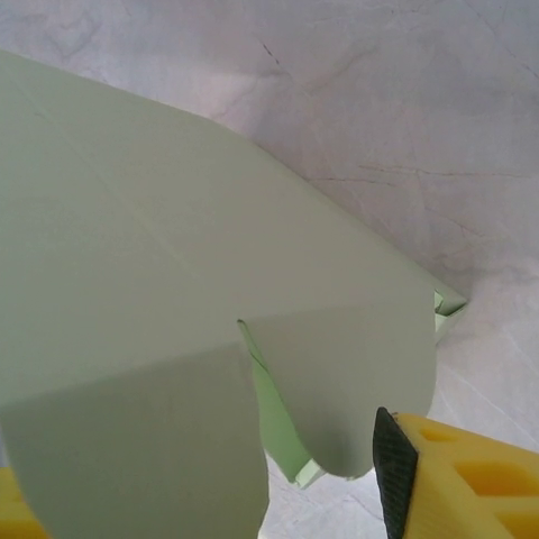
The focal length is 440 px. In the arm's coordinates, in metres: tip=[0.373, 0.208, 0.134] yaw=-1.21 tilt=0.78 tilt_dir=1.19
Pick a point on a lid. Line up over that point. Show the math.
Lid: pixel (144, 247)
Where the gripper would land: (445, 357)
Gap right in the picture ≈ -0.015 m
Gap up in the picture ≈ 0.040 m
Picture right, in the arm's axes = (cos(yaw), sin(yaw)) = (cos(-1.21), sin(-1.21)) = (0.353, -0.936)
Picture up, in the arm's axes = (-sin(yaw), cos(yaw)) = (0.936, 0.353)
Move = gap right × picture right + gap up × picture up = -0.015 × (0.353, -0.936) + 0.040 × (0.936, 0.353) = (0.032, 0.028) m
Target = tip + move = (0.373, 0.208) + (0.032, 0.028) = (0.405, 0.236) m
Length of the move = √(0.032² + 0.028²) = 0.043 m
Already lined up (within 0.02 m)? 0.043 ≥ 0.02, so no
